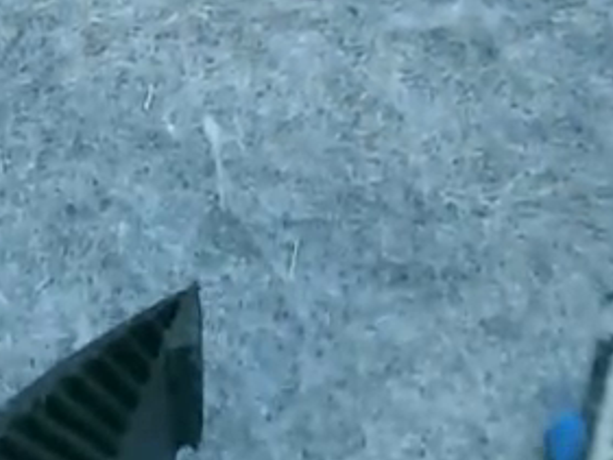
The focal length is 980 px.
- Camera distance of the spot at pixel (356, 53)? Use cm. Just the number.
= 17.6
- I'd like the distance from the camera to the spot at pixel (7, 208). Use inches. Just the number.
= 6.8
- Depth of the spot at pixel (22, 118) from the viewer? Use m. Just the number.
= 0.176
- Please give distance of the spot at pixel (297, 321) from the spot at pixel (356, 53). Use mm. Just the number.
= 49
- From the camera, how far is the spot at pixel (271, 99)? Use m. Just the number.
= 0.175
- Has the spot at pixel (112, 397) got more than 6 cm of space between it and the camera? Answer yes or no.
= Yes
